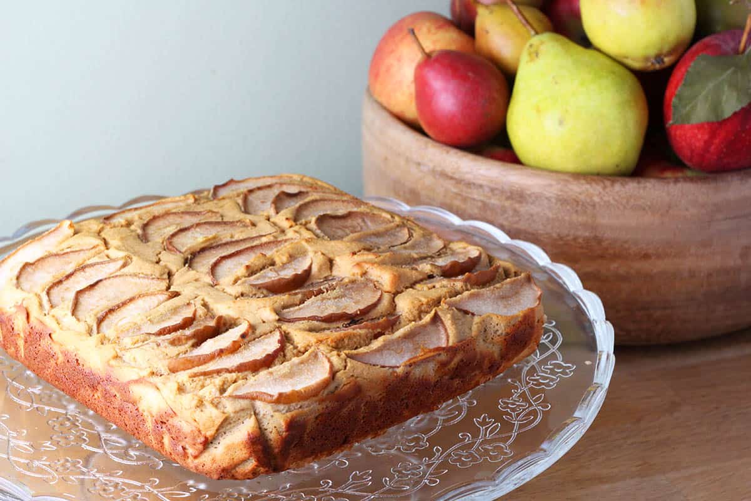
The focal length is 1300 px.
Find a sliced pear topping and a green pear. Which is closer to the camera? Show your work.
Sliced pear topping: pixel (289, 380), depth ≈ 58.5 cm
Green pear: pixel (575, 109), depth ≈ 72.6 cm
Comparison: 58.5 < 72.6
Closer to the camera: sliced pear topping
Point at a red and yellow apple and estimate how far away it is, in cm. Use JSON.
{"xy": [407, 57], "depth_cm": 79.8}
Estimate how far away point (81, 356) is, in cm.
61.2
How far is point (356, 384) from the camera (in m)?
0.59
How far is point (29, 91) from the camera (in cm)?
85.1
